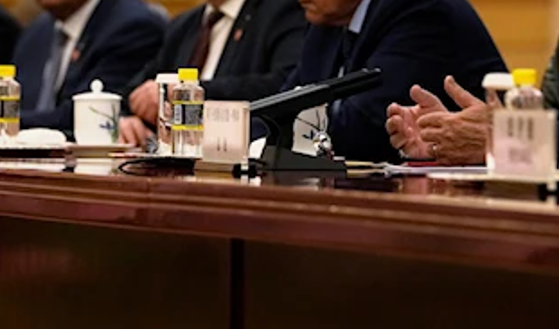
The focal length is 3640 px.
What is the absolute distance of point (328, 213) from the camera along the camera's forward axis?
15.9 ft

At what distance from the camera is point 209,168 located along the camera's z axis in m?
6.44

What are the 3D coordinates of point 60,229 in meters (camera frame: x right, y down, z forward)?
(-0.39, 0.11, 6.45)

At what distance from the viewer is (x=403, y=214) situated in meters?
4.57

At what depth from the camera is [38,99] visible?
39.9 ft

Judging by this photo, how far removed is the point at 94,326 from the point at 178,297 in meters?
0.47

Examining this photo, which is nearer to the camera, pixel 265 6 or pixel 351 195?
pixel 351 195

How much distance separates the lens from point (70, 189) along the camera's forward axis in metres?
6.00

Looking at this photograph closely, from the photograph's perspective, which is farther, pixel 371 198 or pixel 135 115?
pixel 135 115

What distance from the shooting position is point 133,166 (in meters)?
6.60

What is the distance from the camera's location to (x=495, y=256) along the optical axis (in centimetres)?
424

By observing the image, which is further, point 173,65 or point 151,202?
point 173,65

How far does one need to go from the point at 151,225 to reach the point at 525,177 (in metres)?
0.75

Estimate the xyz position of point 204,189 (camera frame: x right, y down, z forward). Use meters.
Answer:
(-0.11, 0.04, 5.37)

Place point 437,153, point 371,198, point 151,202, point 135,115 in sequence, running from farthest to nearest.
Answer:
point 135,115 → point 437,153 → point 151,202 → point 371,198

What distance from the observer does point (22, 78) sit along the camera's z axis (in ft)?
40.7

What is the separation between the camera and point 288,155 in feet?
20.9

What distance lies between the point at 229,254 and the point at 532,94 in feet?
1.73

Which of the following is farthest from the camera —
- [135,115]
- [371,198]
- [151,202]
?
[135,115]

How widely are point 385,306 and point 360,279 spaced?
12 cm

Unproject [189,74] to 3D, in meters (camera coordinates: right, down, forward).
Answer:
(-0.17, -0.17, 6.89)

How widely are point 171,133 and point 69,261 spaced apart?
1.87 feet

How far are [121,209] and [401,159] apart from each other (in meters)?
2.13
